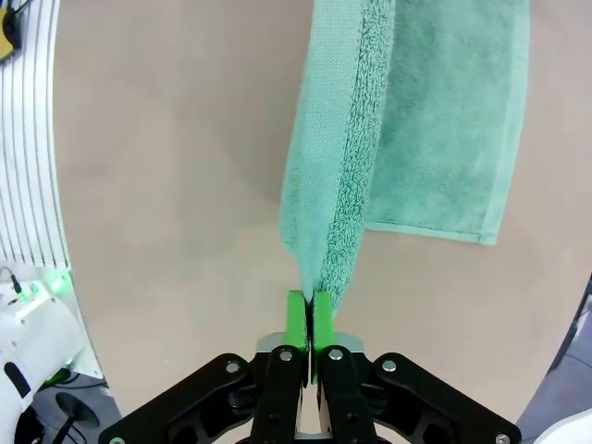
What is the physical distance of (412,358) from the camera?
0.33 metres

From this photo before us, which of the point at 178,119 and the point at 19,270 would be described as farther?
the point at 19,270

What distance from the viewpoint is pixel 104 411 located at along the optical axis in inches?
65.94

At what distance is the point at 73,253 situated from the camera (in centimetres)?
29.9

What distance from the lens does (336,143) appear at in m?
0.12

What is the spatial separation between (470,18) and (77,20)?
1.134ft

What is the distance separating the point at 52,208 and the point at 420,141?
0.52 metres

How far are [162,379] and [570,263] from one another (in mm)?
492

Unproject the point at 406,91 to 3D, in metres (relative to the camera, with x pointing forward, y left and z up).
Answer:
(0.237, -0.085, 0.108)

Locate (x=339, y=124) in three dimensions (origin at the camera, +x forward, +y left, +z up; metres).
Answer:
(0.120, -0.016, 0.039)

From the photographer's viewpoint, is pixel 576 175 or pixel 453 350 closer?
pixel 576 175

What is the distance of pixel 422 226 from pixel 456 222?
1.28 inches

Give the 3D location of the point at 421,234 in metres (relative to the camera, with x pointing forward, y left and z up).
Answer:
(0.278, -0.107, -0.004)

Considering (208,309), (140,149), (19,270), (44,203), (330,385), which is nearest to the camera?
(330,385)

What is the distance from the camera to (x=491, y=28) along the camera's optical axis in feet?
0.69

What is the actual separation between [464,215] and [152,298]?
1.005 feet

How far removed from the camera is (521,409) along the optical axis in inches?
14.53

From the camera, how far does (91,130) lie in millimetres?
255

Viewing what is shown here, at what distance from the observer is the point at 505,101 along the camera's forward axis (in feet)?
0.77

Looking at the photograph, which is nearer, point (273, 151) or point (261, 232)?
point (273, 151)

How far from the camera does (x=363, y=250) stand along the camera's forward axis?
0.28 m

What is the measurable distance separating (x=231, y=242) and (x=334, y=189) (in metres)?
0.18

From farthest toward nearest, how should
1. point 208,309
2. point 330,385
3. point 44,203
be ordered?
1. point 44,203
2. point 208,309
3. point 330,385
